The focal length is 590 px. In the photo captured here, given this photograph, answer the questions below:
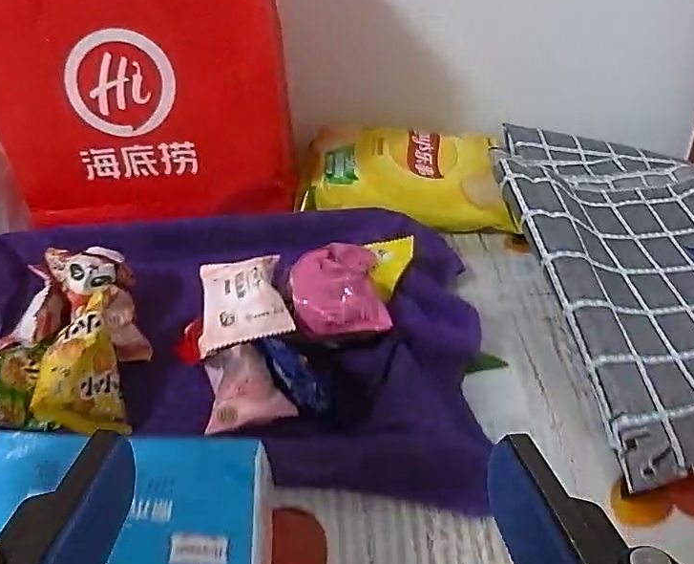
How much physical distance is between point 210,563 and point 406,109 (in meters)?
0.435

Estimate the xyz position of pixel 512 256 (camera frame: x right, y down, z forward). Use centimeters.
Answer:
(13.2, -2.0, 45.7)

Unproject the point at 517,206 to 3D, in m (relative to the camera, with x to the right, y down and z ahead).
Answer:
(0.129, -0.057, 0.428)

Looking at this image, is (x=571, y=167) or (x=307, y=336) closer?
(x=307, y=336)

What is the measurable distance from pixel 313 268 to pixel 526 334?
0.516ft

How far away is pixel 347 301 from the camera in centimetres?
34.8

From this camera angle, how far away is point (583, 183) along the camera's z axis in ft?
1.629

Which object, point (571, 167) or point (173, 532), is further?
point (571, 167)

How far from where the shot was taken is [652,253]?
43.3 cm

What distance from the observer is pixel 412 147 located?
19.55 inches

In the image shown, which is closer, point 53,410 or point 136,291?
point 53,410

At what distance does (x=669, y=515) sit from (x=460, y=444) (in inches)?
5.45

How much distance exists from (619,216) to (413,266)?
207 mm

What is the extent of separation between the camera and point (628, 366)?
0.334 m

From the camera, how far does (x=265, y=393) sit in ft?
1.111

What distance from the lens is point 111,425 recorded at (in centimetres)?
32.8

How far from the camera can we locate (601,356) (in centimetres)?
33.8
